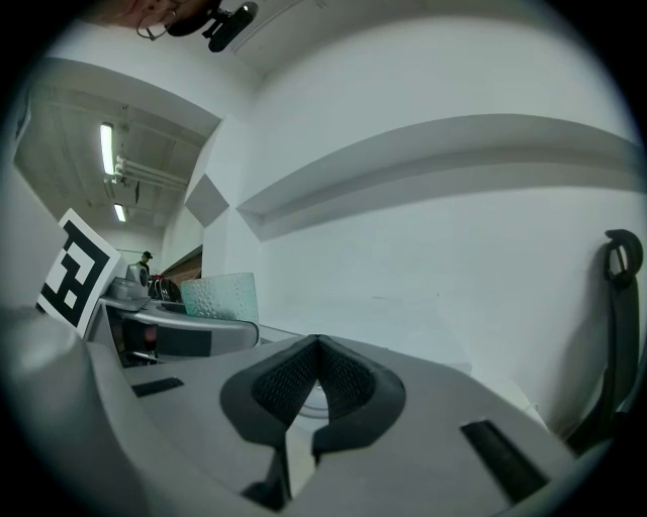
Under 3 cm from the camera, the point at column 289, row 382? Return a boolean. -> false
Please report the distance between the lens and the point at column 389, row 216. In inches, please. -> 17.8 in
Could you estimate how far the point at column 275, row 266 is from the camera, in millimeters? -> 697 mm
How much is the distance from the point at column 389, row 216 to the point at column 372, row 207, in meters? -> 0.067 m
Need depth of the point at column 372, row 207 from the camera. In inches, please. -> 19.0 in
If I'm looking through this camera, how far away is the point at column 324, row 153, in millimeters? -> 411 mm
